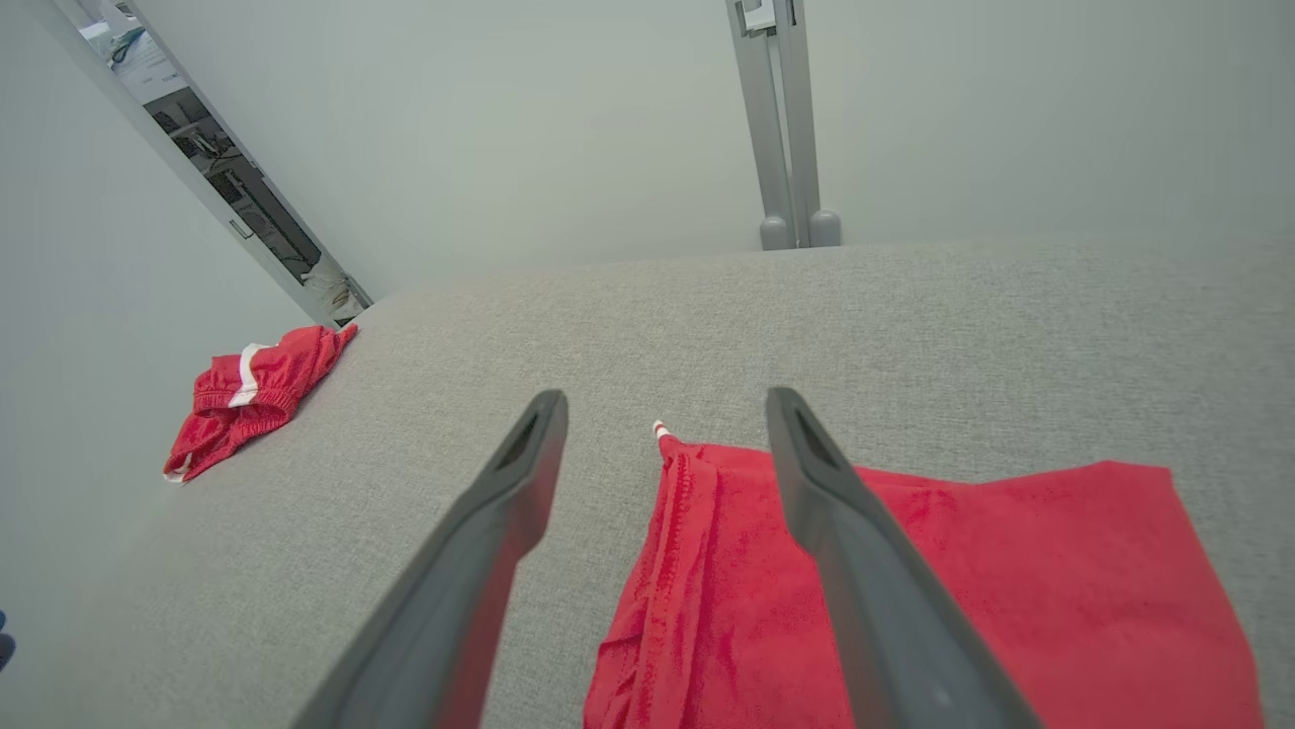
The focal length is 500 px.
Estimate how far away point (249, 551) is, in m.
0.359
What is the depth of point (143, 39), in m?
0.889
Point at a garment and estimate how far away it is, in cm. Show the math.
Position in the image: (254, 386)
Opposite edges: (179, 431), (355, 327)
Apparent size = sqrt((355 - 179)**2 + (431 - 327)**2) = 204 px
Actual size ~ 20.7 cm
Distance = focal length * actual size / apparent size = 500 * 20.7 / 204 = 50.7 cm
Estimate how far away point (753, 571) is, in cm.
19.0
